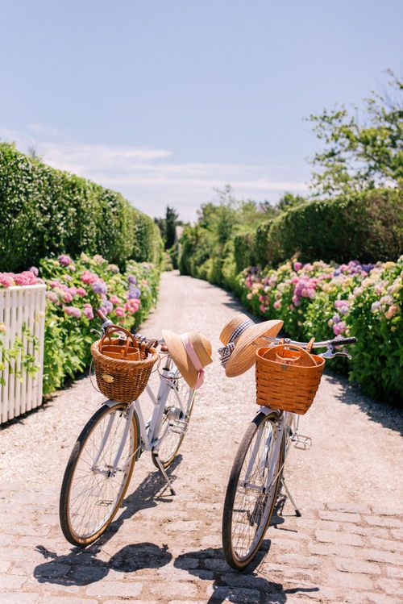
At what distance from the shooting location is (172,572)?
294 cm

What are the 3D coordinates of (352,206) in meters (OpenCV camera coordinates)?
(3.00, -1.90, 11.01)

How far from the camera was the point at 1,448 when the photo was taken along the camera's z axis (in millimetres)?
4652

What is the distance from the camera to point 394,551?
3252mm

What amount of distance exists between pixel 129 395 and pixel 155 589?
990mm

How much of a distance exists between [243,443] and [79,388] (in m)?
4.28

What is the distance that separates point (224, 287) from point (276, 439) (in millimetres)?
21403

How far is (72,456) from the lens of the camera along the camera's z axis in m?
2.92

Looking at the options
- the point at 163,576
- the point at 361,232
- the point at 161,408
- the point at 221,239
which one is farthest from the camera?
the point at 221,239

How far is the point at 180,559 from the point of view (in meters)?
3.08

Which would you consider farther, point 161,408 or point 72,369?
point 72,369

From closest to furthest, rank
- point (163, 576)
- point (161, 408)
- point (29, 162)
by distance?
1. point (163, 576)
2. point (161, 408)
3. point (29, 162)

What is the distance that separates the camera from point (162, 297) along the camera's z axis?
19.6 metres

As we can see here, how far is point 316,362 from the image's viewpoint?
3.12 metres

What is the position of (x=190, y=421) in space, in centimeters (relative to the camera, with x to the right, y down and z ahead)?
(-11, 123, 572)

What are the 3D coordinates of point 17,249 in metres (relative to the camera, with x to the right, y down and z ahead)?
(-2.33, -0.66, 7.03)

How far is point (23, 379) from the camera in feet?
17.2

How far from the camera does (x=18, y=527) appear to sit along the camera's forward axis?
3316 millimetres

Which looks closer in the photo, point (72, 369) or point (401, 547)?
point (401, 547)

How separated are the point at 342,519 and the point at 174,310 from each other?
11870 mm

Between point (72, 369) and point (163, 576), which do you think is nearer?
point (163, 576)

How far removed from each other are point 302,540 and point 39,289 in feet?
11.5

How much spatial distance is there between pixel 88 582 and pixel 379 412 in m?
4.22
